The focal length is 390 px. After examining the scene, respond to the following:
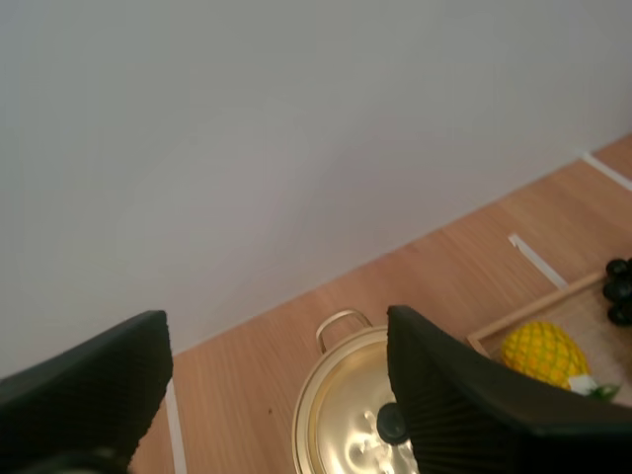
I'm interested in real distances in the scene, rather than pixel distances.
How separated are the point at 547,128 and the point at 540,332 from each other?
25.2cm

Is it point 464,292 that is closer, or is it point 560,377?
point 560,377

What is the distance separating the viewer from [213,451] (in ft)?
1.287

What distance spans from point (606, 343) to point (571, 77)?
0.903ft

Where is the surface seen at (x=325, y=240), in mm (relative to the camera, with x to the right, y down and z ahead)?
(3, 5, 435)

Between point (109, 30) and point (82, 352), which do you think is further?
point (109, 30)

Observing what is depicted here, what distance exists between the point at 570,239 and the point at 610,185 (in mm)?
106

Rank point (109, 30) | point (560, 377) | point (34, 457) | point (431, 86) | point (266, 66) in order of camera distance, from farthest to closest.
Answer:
1. point (431, 86)
2. point (560, 377)
3. point (266, 66)
4. point (109, 30)
5. point (34, 457)

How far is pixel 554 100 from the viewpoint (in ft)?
1.372

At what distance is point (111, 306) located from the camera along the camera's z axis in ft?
1.244

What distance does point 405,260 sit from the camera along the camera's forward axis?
48.4 centimetres

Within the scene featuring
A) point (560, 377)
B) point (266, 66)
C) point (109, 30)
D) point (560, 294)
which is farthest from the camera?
point (560, 294)

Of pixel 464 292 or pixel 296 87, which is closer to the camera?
pixel 296 87

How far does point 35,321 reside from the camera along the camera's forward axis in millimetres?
354

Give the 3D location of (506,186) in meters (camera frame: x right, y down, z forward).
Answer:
(0.237, -0.065, 0.495)

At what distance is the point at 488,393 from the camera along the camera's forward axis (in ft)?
0.208

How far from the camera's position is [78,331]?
1.260ft

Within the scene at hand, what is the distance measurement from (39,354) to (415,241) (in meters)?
0.436

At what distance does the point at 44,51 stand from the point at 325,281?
356mm

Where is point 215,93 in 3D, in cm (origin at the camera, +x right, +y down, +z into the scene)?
(-7.7, -10.3, 27.5)

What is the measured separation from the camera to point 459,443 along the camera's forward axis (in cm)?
7.0

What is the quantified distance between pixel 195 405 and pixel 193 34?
1.227 feet

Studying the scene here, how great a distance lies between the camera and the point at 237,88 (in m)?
0.278
